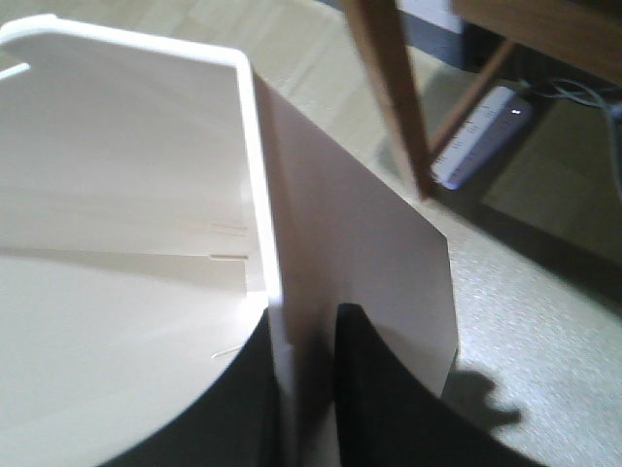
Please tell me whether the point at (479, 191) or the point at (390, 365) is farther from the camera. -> The point at (479, 191).
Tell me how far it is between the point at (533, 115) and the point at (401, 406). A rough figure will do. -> 93 cm.
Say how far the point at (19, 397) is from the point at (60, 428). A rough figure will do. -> 4 cm.
